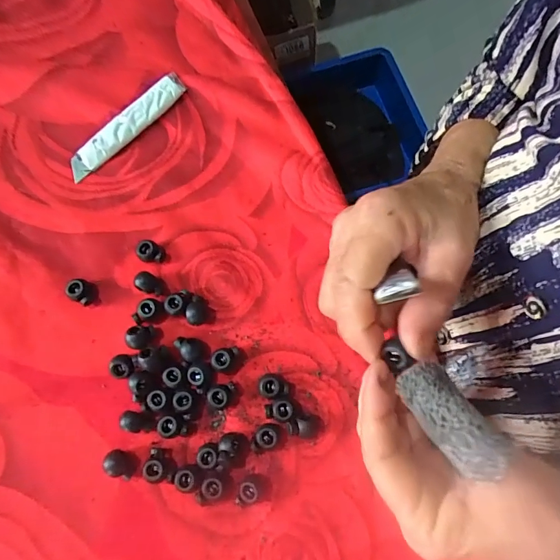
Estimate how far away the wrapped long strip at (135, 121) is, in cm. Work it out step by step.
Edge pixels: (71, 172), (181, 81)
Actual size ≈ 10.8 cm
Size in pixels = √((181 − 71)² + (172 − 81)²) = 143 px
Focal length ≈ 400 px
Distance = focal length × actual size / size in pixels = 400 × 10.8 / 143 = 30.2 cm
